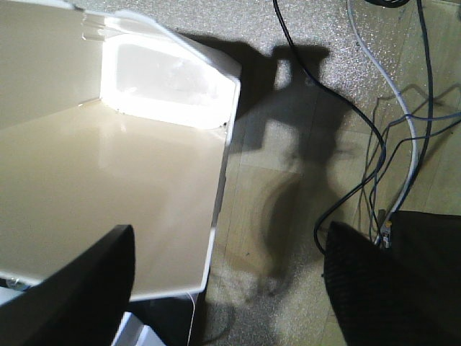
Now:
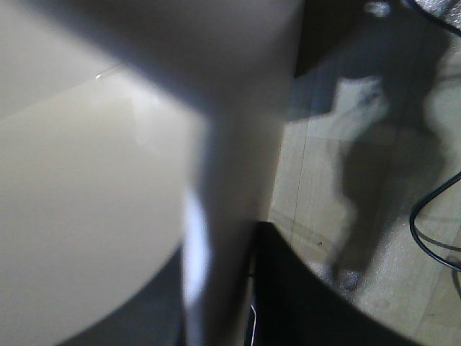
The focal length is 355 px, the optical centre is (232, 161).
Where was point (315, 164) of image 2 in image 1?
[245, 186]
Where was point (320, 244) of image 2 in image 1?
[247, 254]
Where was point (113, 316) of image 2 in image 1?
on the gripper
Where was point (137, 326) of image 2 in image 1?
on the gripper
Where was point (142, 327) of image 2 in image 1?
on the gripper
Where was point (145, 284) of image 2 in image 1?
on the gripper
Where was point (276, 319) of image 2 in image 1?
on the gripper
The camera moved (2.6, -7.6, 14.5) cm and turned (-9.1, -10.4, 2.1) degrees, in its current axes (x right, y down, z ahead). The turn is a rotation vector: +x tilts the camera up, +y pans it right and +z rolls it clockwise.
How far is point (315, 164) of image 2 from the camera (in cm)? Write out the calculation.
Same point in image 1: (245, 186)
Lens distortion: small
Corrected for the turn = (245, 186) rotated by (9.1, 10.4, -2.1) degrees = (311, 128)
Disparity in y = 128 - 164 = -36 px
Pixels from centre = 128 - 161 = -33 px
Depth = (focal length * move down - pixels from centre * move ahead) / disparity = (355 * (-7.6) - (-33) * 14.5) / (-36) = (-2698 - (-478.5)) / (-36) = -2219.5 / (-36) = 61.7 cm
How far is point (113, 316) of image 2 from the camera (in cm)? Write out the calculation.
Same point in image 1: it moves with the camera, so can't triangulate
Depth by eye: about 6.7 cm
